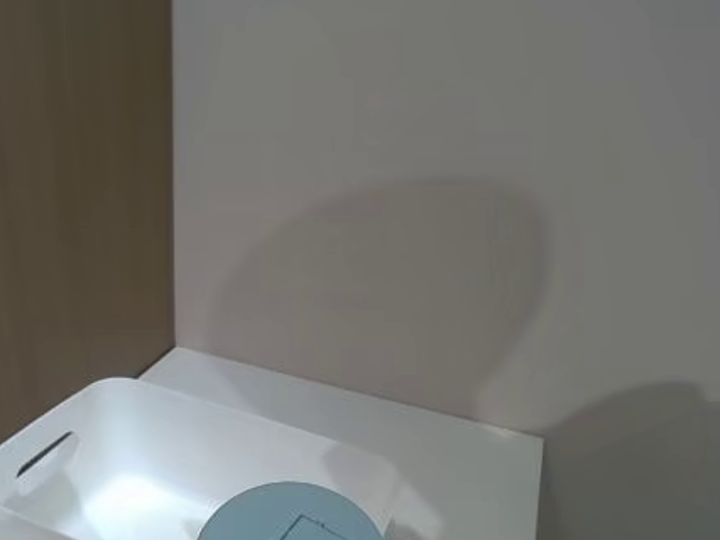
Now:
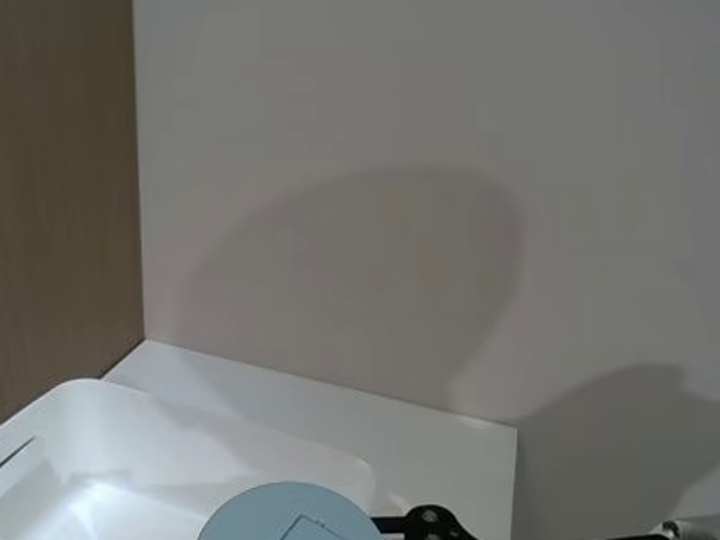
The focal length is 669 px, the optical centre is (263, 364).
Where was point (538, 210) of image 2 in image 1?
[565, 220]
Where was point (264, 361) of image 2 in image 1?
[292, 369]
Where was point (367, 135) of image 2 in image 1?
[396, 147]
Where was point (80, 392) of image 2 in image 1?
[114, 390]
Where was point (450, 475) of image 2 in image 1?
[475, 482]
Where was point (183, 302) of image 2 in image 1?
[214, 310]
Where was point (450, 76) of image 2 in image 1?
[478, 90]
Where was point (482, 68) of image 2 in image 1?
[510, 81]
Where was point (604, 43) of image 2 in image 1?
[631, 56]
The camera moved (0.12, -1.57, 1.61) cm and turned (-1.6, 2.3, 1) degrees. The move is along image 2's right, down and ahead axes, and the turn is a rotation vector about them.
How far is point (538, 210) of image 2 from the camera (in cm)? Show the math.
Match in image 1: (565, 220)
Lens distortion: small
Corrected for the turn = (565, 220) rotated by (1.6, -2.3, -1) degrees = (532, 198)
Shift in y = 198 − 210 = -12 px
Pixels from centre = 198 − 364 = -166 px
Depth = (focal length × move down − pixels from centre × move ahead) / shift = (669 × (-1.57) − (-166) × 1.61) / (-12) = (-1050.33 − (-267.26)) / (-12) = -783.07 / (-12) = 65.3 cm
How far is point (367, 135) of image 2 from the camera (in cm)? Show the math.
Match in image 1: (396, 147)
Lens distortion: small
Corrected for the turn = (396, 147) rotated by (1.6, -2.3, -1) degrees = (365, 126)
Shift in y = 126 − 135 = -9 px, too small to triangulate
Estimated depth ≈ 68.3 cm
